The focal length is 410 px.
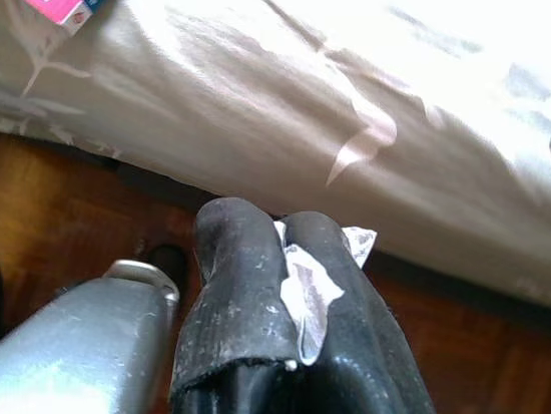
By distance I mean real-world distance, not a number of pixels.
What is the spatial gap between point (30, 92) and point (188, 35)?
0.113 metres

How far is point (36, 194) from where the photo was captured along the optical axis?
0.632 metres

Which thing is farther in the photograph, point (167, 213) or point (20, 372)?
point (167, 213)

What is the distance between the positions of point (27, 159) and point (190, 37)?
52.7 cm

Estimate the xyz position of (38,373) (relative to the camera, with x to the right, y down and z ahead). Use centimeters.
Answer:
(-8.0, 5.6, 13.2)

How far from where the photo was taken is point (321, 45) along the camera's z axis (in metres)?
0.242

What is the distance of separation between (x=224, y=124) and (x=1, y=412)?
7.41 inches

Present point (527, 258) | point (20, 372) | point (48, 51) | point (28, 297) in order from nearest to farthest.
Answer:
point (20, 372), point (48, 51), point (527, 258), point (28, 297)

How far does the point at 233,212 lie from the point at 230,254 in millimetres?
19

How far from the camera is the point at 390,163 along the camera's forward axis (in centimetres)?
27.3

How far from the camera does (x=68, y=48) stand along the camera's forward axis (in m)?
0.227

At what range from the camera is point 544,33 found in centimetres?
26.5

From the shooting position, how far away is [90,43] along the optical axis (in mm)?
227

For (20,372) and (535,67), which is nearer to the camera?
(20,372)

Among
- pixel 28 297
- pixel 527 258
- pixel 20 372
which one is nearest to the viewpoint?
pixel 20 372

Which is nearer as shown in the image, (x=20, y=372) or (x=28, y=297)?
(x=20, y=372)

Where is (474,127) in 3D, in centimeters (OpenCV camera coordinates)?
(12.6, -5.0, 26.1)

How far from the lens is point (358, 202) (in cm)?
30.0

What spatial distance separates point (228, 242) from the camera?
0.239 feet

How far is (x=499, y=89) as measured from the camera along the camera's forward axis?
10.22 inches

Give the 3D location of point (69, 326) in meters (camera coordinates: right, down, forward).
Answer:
(-0.087, 0.050, 0.166)

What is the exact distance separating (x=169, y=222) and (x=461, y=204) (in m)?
0.490
